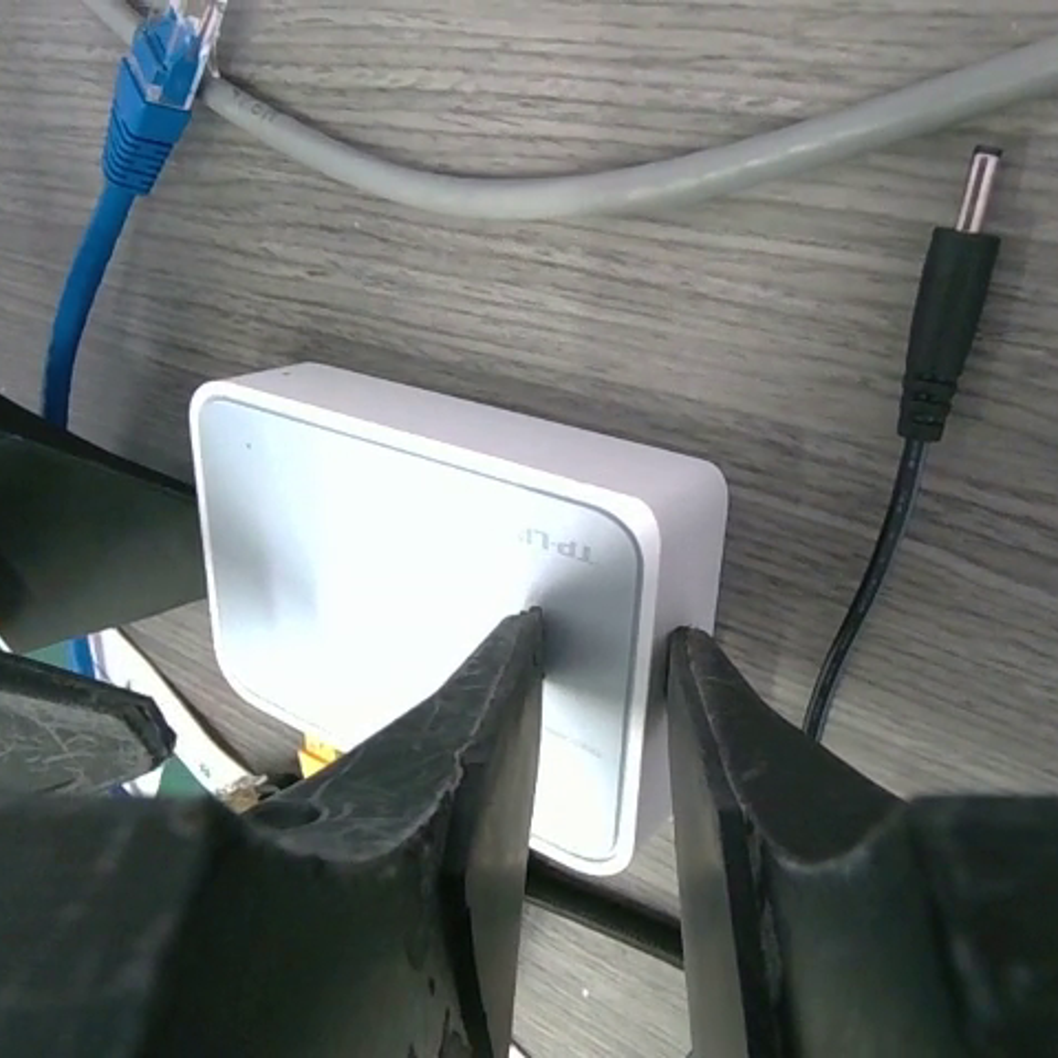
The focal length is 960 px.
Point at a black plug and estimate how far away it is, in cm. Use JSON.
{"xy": [959, 263], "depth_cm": 11.6}
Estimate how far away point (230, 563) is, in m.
0.181
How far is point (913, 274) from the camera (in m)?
0.124
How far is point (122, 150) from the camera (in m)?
0.176
